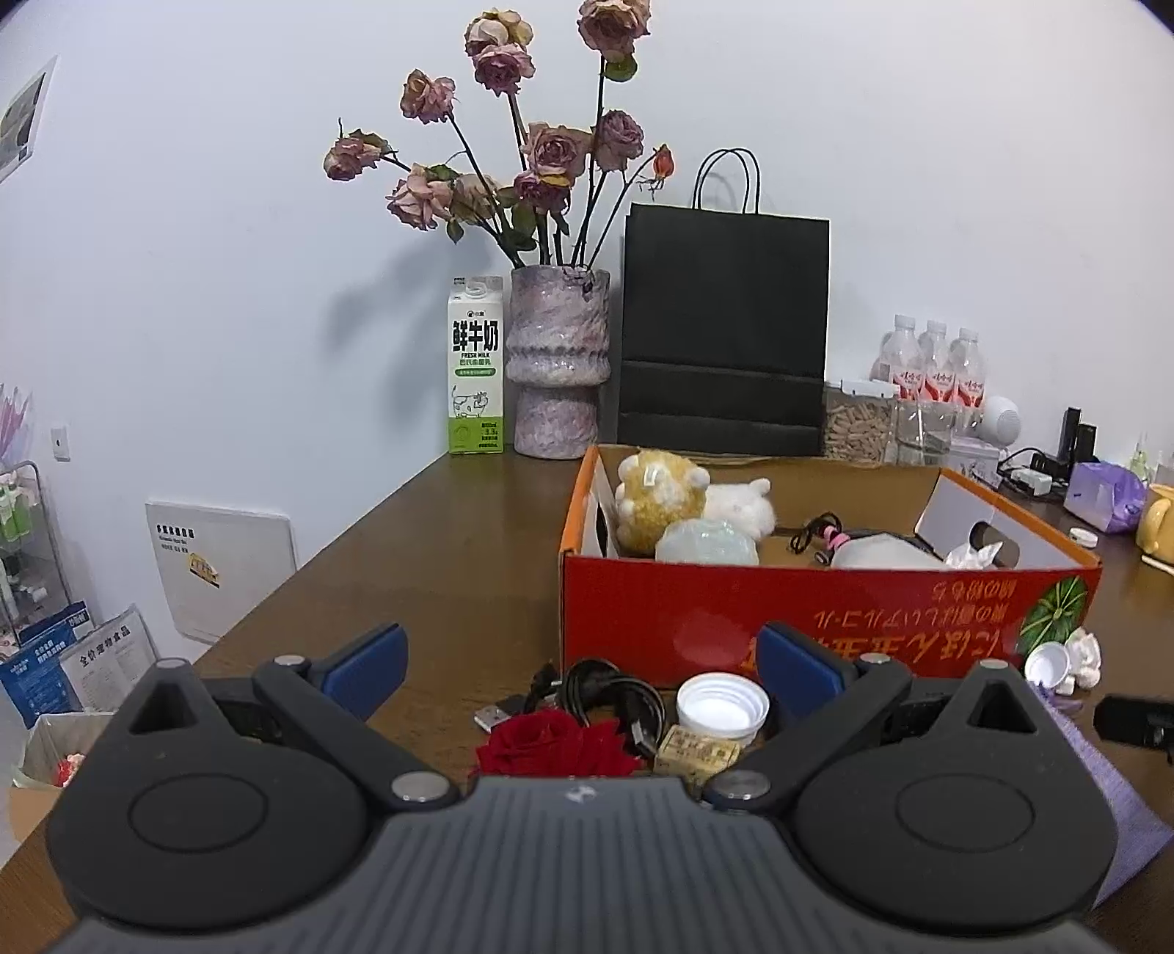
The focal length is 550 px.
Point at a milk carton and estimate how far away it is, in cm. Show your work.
Pixel: (475, 398)
Edges: (447, 364), (503, 364)
Apparent span = 503 - 447 = 56 px
Actual span: about 7.3 cm
Depth = focal length * actual span / apparent span = 550 * 7.3 / 56 = 71.7 cm
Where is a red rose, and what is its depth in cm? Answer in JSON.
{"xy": [544, 743], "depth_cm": 17.7}
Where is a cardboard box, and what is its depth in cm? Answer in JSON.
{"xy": [666, 624], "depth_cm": 24.3}
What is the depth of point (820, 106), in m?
0.615
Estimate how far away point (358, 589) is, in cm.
34.9
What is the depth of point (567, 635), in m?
0.250
